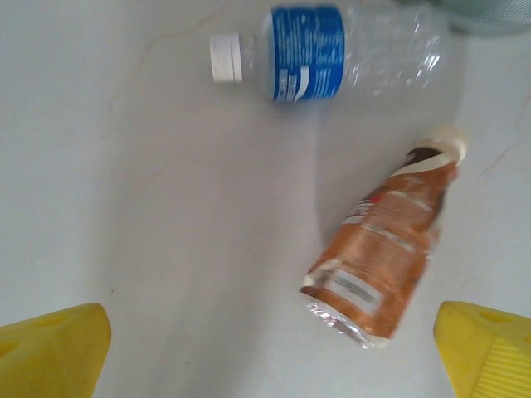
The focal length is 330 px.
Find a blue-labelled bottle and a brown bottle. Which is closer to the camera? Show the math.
Blue-labelled bottle: pixel (319, 51), depth ≈ 21.0 cm
Brown bottle: pixel (362, 281), depth ≈ 17.9 cm
Comparison: 17.9 < 21.0
Closer to the camera: brown bottle
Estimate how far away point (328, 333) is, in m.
0.228
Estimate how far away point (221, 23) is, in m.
0.276
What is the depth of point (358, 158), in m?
0.256
